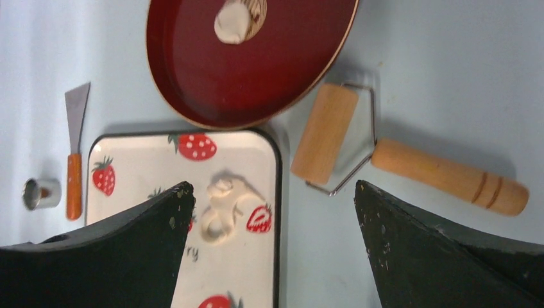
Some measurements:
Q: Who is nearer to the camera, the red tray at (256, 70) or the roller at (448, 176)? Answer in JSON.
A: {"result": "roller"}
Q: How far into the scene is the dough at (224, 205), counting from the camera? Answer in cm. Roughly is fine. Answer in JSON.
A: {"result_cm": 33}
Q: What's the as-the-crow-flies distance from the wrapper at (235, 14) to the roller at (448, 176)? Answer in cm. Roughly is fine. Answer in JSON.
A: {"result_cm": 30}
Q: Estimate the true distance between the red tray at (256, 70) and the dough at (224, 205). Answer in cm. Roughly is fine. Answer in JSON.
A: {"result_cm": 17}
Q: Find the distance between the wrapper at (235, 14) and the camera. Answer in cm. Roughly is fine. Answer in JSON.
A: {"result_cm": 35}
